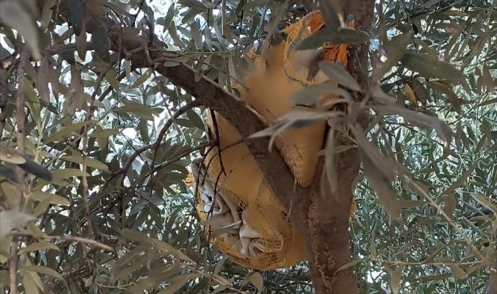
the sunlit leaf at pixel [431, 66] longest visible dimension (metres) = 0.07
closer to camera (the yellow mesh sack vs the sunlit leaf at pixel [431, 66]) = sunlit leaf
